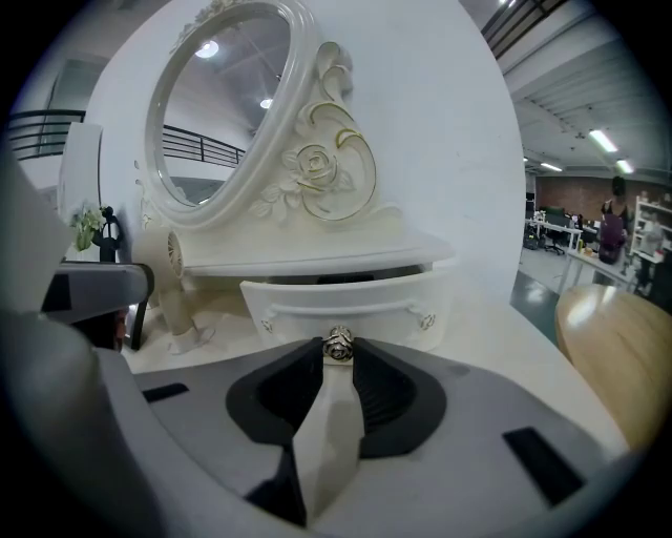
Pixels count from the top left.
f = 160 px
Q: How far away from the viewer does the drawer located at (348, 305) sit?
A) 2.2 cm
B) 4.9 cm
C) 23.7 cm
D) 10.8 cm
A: D
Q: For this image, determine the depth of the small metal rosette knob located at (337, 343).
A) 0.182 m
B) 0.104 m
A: B
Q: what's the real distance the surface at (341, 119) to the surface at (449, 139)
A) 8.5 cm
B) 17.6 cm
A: B
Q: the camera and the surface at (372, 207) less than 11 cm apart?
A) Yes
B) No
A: B
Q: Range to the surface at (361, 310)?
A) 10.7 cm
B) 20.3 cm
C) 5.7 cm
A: A
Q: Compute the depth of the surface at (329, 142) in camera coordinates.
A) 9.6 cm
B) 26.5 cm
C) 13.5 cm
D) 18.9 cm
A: D
